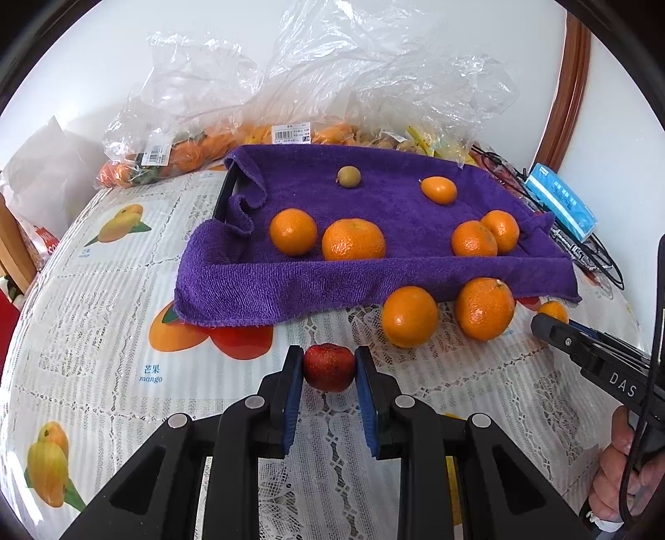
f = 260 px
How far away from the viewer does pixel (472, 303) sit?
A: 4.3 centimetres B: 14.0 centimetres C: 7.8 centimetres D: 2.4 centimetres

B

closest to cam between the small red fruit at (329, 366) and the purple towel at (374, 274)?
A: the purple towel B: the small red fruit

B

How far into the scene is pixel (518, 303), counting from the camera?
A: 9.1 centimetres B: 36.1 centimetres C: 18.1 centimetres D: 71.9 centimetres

C

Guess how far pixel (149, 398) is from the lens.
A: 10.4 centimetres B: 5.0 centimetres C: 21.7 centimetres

A

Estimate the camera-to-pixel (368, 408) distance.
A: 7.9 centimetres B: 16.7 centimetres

A

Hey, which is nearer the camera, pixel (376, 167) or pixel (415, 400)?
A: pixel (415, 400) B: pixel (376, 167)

A

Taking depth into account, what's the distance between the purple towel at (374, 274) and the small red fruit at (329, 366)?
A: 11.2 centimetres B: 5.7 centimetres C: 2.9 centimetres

B

